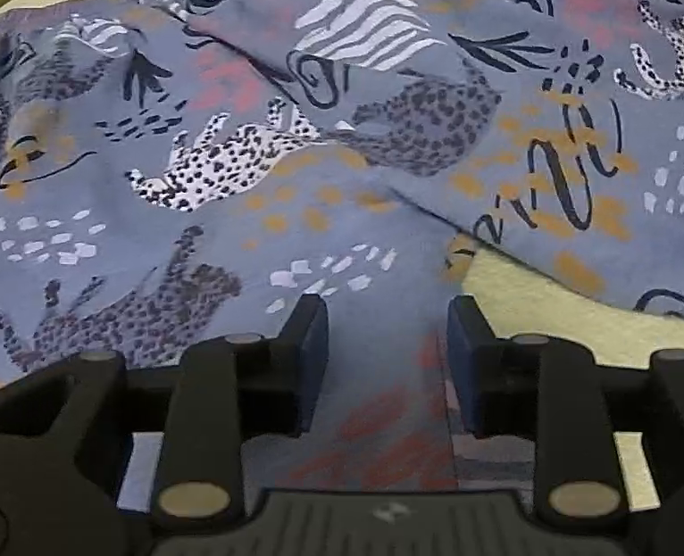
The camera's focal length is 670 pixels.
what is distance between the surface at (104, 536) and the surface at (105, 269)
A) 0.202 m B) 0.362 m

A

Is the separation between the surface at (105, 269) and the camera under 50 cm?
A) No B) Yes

B

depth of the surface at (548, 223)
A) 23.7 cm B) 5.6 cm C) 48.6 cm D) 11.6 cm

A

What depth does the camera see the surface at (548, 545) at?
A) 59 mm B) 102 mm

A

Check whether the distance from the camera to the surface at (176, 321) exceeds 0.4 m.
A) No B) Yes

A

